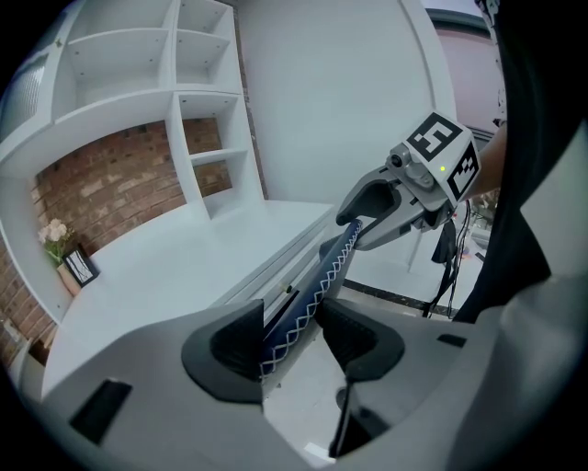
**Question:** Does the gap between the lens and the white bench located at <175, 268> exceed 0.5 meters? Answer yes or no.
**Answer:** no

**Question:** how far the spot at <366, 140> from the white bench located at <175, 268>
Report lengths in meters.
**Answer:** 0.860 meters

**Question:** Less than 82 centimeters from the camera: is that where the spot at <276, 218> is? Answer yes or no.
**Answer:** yes

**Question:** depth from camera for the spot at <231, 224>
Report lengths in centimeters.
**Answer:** 44.2 centimeters

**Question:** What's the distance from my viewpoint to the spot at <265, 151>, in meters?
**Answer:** 0.904 meters

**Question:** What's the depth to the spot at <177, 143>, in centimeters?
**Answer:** 36.1 centimeters

